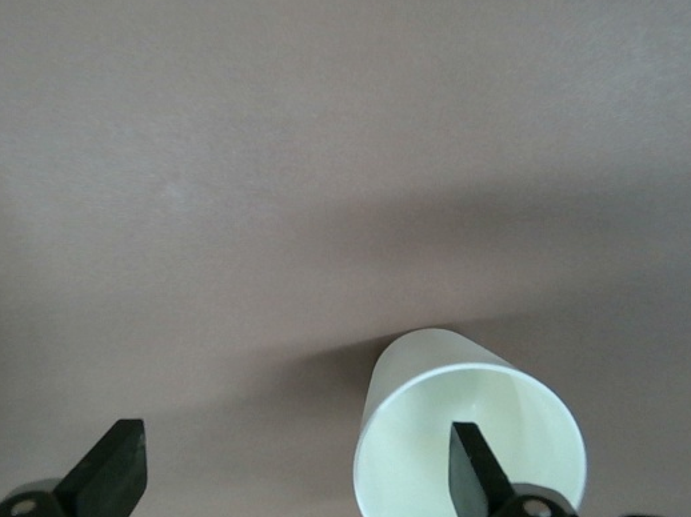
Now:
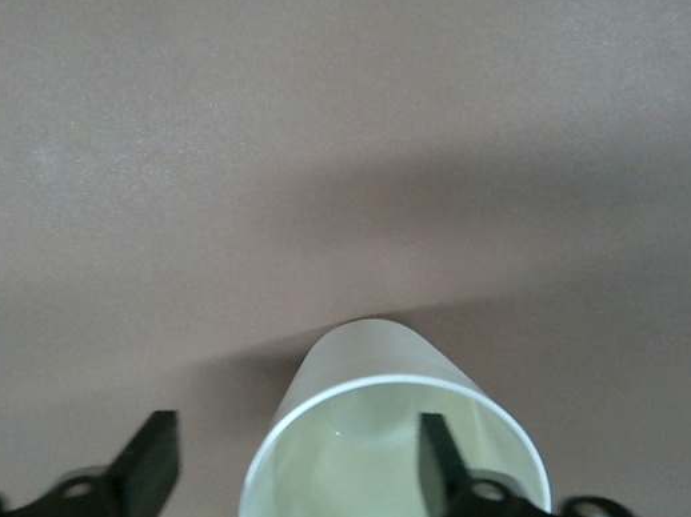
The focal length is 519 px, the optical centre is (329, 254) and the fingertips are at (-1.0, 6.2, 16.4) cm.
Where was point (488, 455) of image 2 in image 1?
[534, 450]
